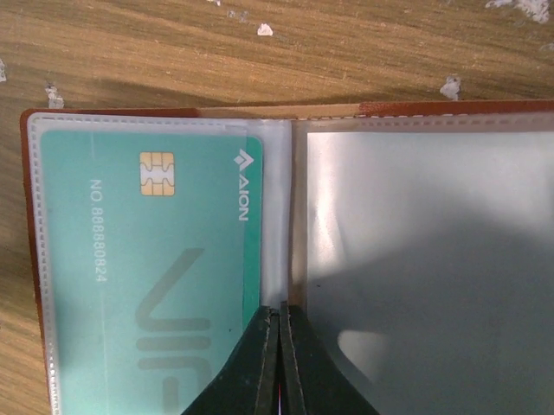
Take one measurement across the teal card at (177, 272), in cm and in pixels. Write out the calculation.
Real span ≈ 5.7 cm
Edge pixels: (49, 272), (259, 272)
Span in the image = 259 - 49 = 210 px
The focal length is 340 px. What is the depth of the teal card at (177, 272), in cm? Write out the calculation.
Distance = focal length · real span / span in the image = 340 · 5.7 / 210 = 9.2 cm
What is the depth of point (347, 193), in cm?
8.5
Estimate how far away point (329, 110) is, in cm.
8.6
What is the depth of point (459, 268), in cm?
8.1
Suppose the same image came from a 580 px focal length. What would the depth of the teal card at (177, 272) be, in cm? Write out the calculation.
Distance = focal length · real span / span in the image = 580 · 5.7 / 210 = 15.7 cm
